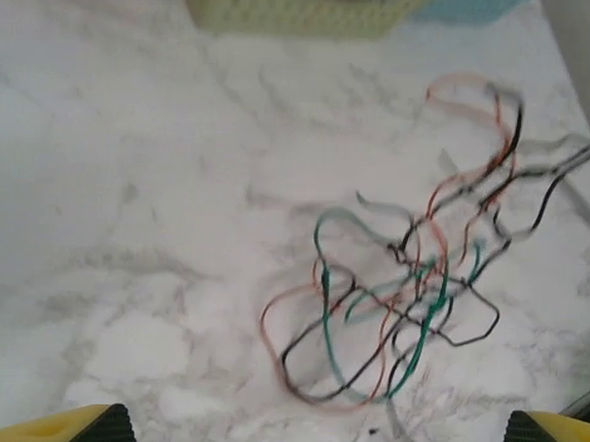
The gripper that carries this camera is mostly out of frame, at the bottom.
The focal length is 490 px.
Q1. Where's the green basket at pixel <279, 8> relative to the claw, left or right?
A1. left

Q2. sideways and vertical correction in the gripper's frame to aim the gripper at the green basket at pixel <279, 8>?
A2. Left: 3.4 centimeters; up: 7.4 centimeters

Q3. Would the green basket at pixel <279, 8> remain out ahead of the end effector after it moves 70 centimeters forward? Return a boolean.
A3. False

